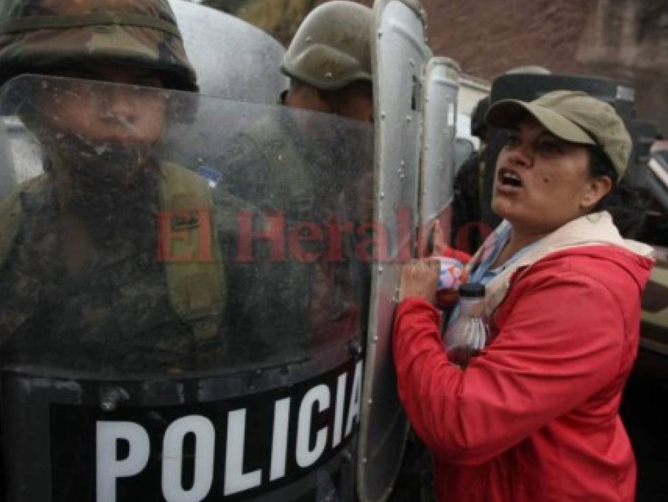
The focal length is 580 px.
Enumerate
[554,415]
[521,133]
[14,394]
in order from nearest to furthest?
[14,394] → [554,415] → [521,133]

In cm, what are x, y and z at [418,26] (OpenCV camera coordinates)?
(22, -58, 149)

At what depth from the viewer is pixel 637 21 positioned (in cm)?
1390

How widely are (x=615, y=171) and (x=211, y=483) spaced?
44.2 inches

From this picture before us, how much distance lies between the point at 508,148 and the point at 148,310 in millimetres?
972

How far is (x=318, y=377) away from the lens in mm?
1210

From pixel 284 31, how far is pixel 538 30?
30.5 ft

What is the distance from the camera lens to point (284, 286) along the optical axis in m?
1.14

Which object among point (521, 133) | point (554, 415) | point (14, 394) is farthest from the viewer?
point (521, 133)

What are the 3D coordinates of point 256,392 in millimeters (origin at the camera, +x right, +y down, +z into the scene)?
(-147, 267, 1106)

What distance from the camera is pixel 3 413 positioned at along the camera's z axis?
1.01m

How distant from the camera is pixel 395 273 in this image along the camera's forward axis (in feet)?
4.90

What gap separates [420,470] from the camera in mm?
2586

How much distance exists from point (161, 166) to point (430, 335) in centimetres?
70

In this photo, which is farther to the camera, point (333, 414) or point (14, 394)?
point (333, 414)

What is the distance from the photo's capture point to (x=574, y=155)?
4.46 ft

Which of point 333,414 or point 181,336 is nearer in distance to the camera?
point 181,336

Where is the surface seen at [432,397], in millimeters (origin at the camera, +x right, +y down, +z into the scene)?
(201, 298, 1200)

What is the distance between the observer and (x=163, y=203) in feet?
3.33

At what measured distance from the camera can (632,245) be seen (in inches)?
53.6

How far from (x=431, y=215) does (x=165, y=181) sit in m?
1.61

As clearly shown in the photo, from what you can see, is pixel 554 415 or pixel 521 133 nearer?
pixel 554 415

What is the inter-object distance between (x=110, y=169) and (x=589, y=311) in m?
0.94
